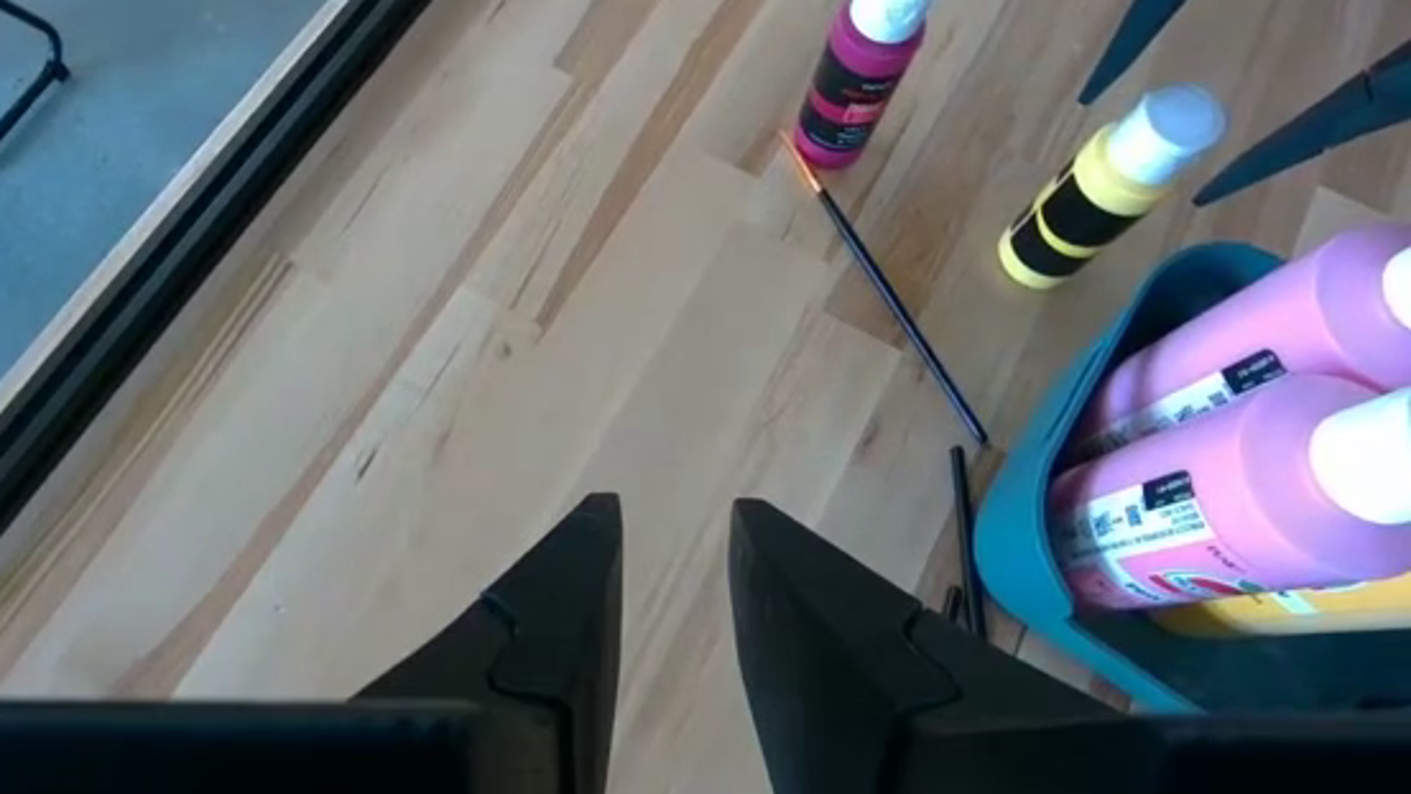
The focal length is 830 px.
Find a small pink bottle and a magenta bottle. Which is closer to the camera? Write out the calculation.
Small pink bottle: pixel (1254, 501), depth ≈ 19.4 cm
Magenta bottle: pixel (873, 39), depth ≈ 30.3 cm
Compare the depths: 19.4 < 30.3
Closer: small pink bottle
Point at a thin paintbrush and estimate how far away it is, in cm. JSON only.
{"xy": [822, 195], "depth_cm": 36.8}
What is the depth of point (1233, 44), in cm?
40.1
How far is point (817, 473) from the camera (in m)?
0.332
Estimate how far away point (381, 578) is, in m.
0.318
